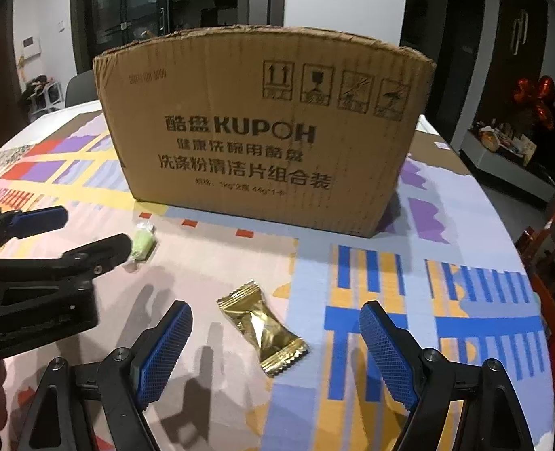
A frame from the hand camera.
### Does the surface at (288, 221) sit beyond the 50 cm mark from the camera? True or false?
False

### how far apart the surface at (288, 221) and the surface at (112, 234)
~16.2 cm

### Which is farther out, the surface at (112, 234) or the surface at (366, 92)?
The surface at (112, 234)

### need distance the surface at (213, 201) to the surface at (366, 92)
~14.4 cm

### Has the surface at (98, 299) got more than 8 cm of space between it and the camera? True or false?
True

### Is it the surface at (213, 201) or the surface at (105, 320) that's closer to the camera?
The surface at (105, 320)

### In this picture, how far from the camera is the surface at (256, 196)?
~19.0 cm

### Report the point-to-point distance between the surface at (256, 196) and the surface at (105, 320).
~14.9 cm

